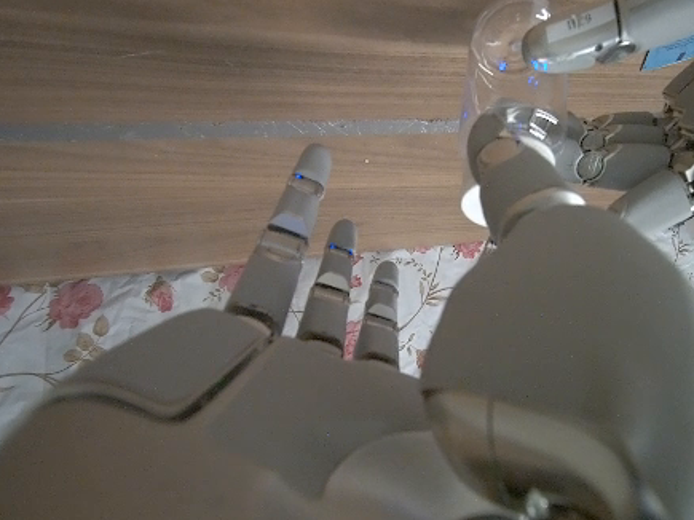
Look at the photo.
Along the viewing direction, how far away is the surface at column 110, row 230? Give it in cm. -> 45.6cm
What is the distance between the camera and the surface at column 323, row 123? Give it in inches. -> 13.6in
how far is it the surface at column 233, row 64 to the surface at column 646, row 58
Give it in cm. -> 36.6cm
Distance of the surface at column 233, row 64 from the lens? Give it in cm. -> 29.0cm
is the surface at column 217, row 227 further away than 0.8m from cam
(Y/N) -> N
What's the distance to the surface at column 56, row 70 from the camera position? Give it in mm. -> 288mm
